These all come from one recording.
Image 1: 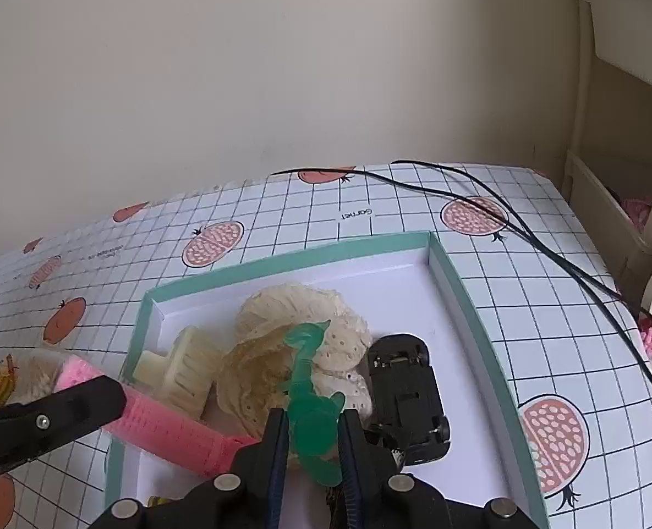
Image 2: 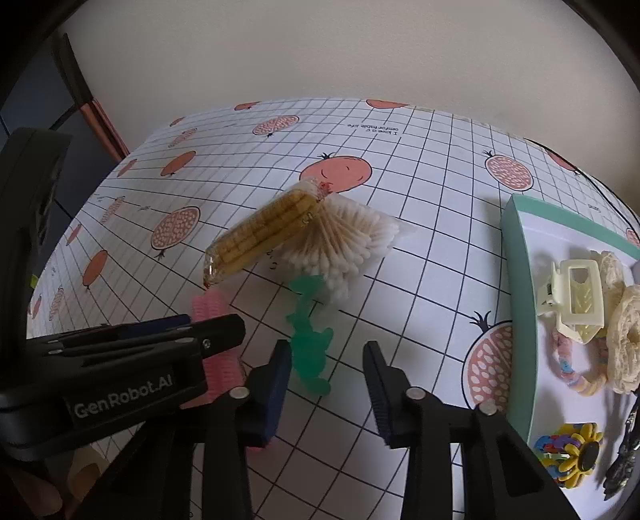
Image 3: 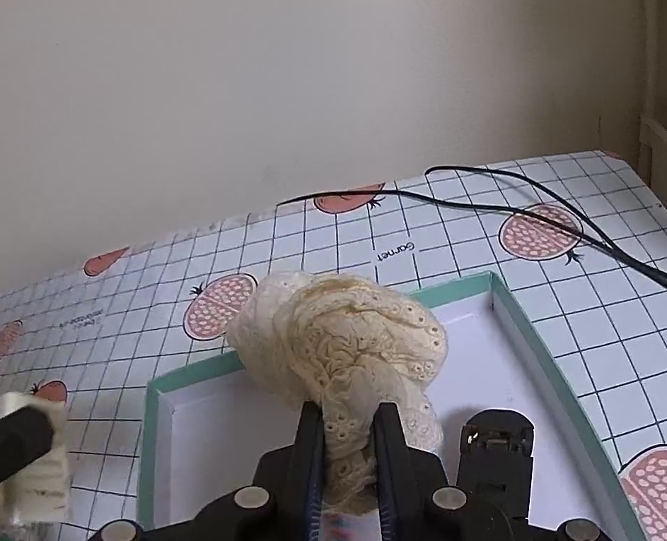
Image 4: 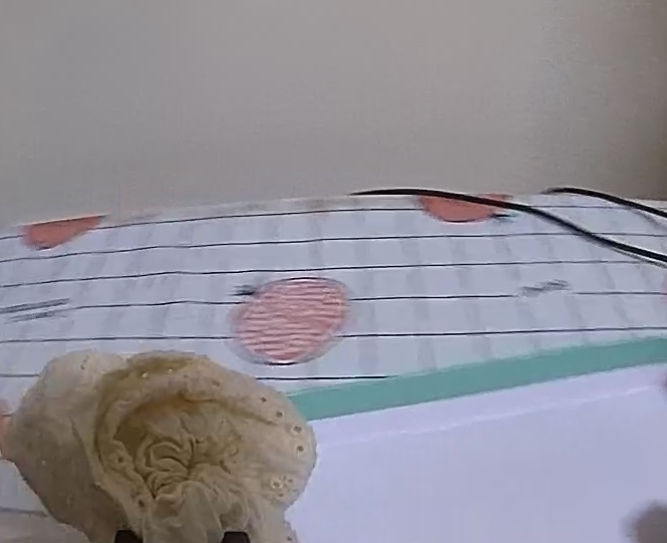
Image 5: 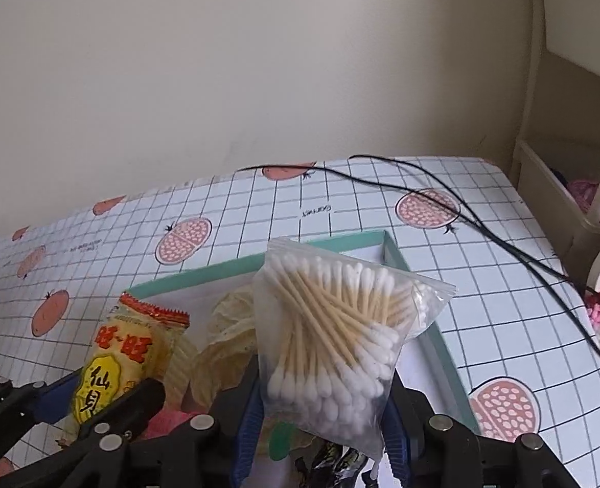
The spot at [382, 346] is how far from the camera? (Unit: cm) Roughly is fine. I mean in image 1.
18 cm
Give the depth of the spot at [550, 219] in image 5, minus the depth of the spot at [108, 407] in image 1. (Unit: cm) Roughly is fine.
21 cm
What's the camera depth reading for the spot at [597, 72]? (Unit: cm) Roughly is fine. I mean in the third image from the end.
37 cm
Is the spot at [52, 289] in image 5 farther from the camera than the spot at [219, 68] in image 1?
no
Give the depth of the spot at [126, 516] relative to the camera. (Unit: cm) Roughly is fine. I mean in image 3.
22 cm
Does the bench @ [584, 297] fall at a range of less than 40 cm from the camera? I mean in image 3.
yes
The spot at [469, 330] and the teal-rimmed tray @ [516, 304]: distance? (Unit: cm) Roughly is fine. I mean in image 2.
4 cm
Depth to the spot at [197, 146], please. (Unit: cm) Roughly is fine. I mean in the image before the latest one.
48 cm
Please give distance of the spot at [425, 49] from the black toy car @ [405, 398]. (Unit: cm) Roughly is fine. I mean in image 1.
40 cm
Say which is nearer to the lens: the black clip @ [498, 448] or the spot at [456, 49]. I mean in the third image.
the black clip @ [498, 448]
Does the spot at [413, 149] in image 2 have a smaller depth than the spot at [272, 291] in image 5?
no
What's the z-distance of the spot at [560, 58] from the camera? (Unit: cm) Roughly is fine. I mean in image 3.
37 cm
